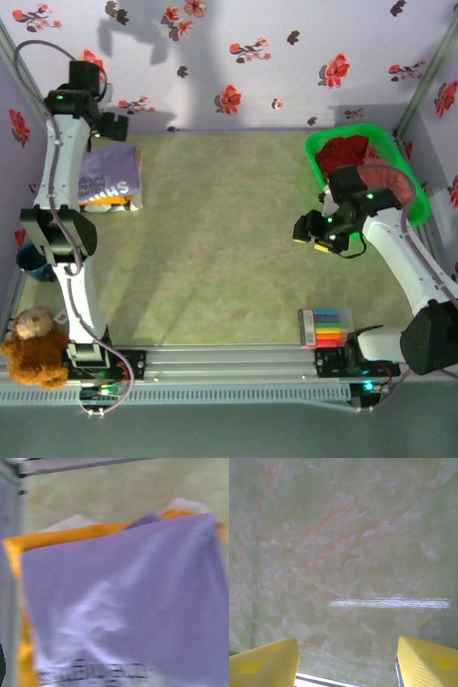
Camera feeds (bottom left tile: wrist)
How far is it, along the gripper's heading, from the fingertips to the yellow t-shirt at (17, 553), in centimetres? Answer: Around 18.3 centimetres to go.
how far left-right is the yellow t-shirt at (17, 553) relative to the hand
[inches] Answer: Should be 4.9 inches to the left.
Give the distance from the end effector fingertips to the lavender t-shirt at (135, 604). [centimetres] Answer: Around 14.9 centimetres to the lavender t-shirt at (135, 604).
